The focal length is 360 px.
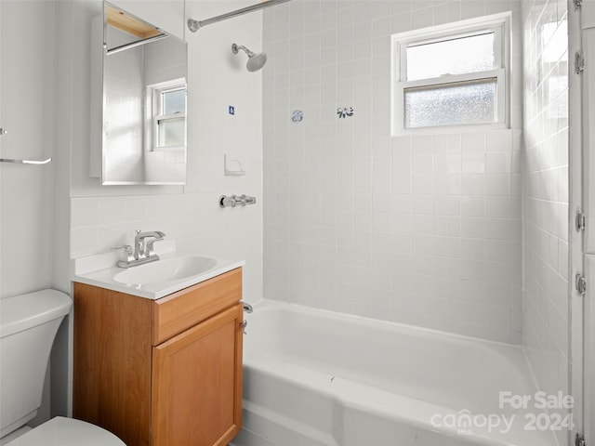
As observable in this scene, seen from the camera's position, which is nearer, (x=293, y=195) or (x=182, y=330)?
(x=182, y=330)

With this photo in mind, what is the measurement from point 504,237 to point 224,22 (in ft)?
6.93

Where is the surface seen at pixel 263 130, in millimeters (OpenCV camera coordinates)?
(-249, -680, 2666)

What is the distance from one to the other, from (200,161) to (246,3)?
4.04 ft

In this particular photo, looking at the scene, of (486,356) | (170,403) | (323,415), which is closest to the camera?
(170,403)

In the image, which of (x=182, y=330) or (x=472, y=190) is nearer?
(x=182, y=330)

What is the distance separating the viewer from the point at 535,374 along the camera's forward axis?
168cm

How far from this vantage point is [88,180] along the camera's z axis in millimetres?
1525

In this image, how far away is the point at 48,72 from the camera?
58.0 inches

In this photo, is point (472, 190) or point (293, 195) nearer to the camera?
point (472, 190)

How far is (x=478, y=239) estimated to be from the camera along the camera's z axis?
6.77 ft

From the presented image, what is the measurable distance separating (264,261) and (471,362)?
4.90 ft

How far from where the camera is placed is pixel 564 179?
46.9 inches

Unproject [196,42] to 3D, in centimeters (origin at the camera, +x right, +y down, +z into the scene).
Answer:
(-57, -103, 207)

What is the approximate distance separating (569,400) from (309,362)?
1.49 m

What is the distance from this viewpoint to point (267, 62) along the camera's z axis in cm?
263

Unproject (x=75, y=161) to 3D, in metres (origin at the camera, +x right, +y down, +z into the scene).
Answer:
(-0.91, -0.25, 1.48)

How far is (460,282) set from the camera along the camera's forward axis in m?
2.12

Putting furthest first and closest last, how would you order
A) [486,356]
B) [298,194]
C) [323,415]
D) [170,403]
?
[298,194], [486,356], [323,415], [170,403]

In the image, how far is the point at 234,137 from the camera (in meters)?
2.39

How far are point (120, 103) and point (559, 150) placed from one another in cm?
172

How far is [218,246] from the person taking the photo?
7.47 ft

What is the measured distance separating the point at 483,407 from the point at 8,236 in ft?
7.44
